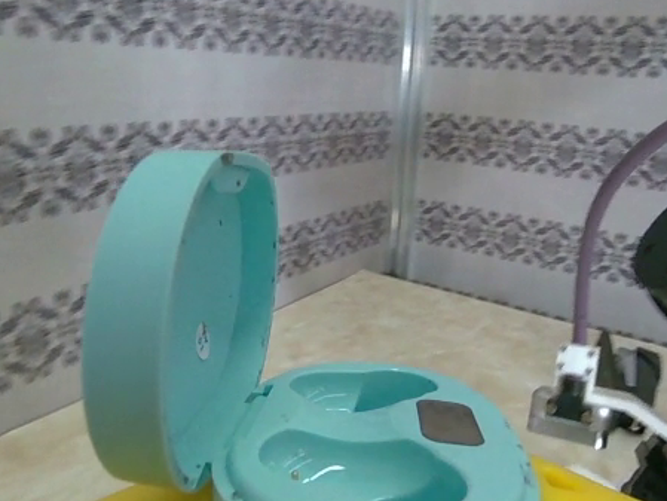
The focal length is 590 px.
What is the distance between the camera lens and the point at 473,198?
86.5 cm

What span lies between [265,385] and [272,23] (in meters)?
0.615

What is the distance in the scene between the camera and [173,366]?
0.073m

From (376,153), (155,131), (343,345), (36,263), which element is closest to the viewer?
(36,263)

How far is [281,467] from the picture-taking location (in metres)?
0.071

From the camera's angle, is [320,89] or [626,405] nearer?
[626,405]

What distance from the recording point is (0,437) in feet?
1.552

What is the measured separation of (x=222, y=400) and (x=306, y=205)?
67.3 cm

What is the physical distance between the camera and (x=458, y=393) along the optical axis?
0.093 m

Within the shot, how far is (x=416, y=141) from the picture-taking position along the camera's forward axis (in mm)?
896

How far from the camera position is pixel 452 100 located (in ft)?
2.791

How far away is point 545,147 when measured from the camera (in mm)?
786

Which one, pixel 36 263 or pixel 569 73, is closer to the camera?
pixel 36 263

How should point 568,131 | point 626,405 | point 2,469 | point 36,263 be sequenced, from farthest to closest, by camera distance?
point 568,131 → point 36,263 → point 2,469 → point 626,405

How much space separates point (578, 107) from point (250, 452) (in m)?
0.785

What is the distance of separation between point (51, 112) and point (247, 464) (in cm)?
47.1

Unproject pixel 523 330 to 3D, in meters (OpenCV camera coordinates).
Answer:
(0.234, 0.099, 0.702)

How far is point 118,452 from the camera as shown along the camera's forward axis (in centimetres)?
6.1

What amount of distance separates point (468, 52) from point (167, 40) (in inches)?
17.62

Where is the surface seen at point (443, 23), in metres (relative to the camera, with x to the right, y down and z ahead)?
(0.156, -0.321, 0.832)

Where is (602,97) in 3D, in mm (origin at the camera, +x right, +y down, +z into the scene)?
(343, -195, 731)

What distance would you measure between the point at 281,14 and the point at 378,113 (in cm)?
24.1

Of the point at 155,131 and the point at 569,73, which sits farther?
the point at 569,73
